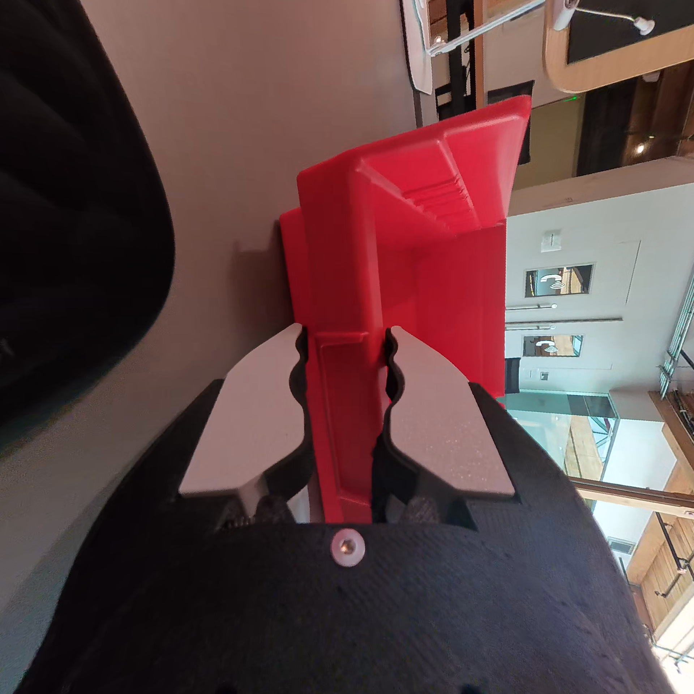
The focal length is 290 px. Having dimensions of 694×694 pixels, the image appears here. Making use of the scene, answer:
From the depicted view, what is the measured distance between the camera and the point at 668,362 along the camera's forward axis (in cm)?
403.5

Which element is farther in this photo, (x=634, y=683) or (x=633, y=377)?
(x=633, y=377)

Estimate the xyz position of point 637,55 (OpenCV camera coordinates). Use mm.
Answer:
(316, -317, 317)

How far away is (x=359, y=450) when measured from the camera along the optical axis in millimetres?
126

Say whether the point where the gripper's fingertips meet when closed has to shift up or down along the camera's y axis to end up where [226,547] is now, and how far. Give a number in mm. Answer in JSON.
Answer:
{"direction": "down", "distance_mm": 42}

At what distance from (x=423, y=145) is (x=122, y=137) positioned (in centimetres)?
8.5

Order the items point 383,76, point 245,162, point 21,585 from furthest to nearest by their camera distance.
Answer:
point 383,76 → point 245,162 → point 21,585

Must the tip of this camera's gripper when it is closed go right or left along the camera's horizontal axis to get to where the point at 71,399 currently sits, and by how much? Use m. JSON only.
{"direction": "left", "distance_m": 0.063}

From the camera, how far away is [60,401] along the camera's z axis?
6.3cm

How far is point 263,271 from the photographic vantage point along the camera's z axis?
0.132 m

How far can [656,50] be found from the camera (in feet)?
1.026

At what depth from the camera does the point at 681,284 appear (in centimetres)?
366.1

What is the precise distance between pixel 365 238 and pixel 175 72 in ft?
0.268

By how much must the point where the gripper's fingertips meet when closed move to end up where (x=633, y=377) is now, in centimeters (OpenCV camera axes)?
(443.9, 48.2, 436.7)

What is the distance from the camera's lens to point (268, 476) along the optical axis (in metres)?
0.066

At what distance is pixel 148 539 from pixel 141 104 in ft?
0.379

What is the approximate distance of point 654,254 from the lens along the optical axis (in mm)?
3625

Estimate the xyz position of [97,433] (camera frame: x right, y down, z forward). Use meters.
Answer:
(-0.066, 0.023, 0.077)

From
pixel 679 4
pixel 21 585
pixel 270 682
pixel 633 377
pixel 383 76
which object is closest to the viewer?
pixel 270 682

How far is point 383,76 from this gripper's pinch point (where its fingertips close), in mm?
278

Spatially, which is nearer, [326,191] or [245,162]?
[326,191]

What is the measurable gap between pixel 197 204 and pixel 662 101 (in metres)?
7.364

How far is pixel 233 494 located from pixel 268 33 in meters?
0.191

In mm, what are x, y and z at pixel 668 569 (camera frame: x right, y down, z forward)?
(4765, 3299, 4311)

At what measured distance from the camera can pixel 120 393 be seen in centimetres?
8.2

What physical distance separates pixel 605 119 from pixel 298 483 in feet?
23.524

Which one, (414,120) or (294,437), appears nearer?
(294,437)
